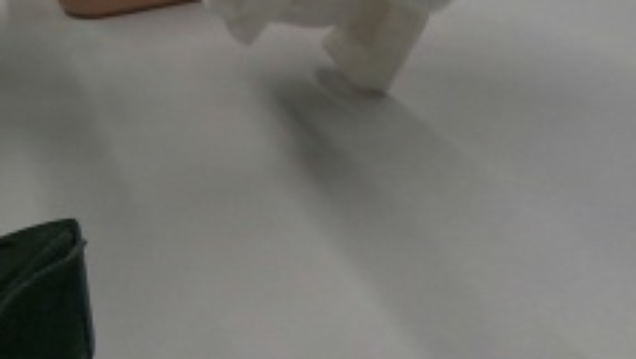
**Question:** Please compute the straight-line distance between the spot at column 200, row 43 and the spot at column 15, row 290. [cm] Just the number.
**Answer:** 31

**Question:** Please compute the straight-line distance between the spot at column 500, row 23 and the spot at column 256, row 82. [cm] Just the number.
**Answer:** 16

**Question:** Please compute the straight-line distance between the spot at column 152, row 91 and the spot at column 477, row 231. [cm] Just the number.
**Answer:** 18

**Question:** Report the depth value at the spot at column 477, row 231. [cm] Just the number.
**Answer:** 20

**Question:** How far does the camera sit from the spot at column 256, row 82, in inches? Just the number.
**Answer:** 12

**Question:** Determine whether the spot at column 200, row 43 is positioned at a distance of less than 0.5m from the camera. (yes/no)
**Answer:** Yes

